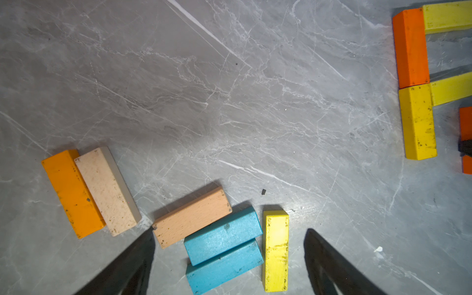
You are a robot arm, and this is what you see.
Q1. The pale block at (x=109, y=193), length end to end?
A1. 0.088 m

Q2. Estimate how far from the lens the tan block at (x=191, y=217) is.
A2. 0.188 m

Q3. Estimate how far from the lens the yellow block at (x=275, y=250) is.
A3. 0.202 m

